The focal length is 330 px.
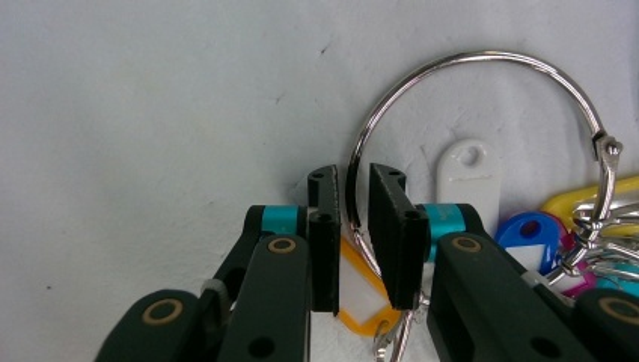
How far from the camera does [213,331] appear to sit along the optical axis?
0.188 ft

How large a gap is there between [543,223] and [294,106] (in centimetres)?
9.1

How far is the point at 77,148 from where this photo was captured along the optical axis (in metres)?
0.099

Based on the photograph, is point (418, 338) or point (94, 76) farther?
point (418, 338)

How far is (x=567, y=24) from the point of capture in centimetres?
9.8

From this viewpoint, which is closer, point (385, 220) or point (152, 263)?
point (385, 220)

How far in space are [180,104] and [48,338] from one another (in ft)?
0.328

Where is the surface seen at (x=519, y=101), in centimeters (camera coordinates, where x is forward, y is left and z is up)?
(10.4, -6.4, 2.6)

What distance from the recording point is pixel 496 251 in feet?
0.208

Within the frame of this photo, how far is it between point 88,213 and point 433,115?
11.5 centimetres

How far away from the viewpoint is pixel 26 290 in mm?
112

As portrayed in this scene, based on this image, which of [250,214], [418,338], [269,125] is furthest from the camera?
[418,338]

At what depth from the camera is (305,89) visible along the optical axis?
0.323ft

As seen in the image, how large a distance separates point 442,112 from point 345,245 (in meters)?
0.054

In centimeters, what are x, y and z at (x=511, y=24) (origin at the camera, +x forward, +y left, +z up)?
(9.7, -5.8, 4.7)

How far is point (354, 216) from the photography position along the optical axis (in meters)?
0.109

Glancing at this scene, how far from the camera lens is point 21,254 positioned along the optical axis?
10.8 centimetres

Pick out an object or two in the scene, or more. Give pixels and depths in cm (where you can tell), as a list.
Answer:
- orange tag [359,290]: 11.8 cm
- key ring [483,128]
- blue tag [528,239]: 11.0 cm
- yellow tag [568,204]: 11.2 cm
- white tag [469,181]: 10.9 cm
